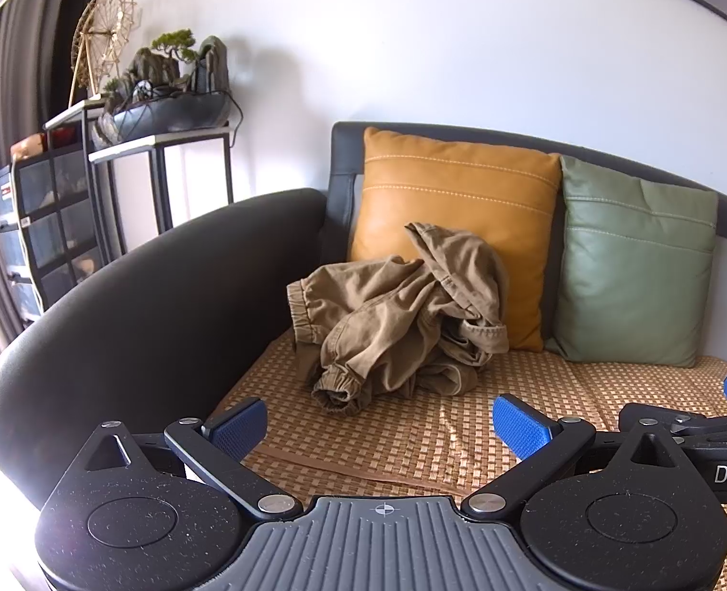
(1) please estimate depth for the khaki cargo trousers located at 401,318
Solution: 46.4 centimeters
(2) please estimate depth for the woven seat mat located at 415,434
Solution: 44.1 centimeters
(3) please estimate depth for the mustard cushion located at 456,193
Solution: 61.7 centimeters
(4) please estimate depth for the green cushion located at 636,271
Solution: 54.0 centimeters
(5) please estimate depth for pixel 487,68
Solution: 68.4 centimeters
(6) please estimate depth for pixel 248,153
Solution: 92.8 centimeters
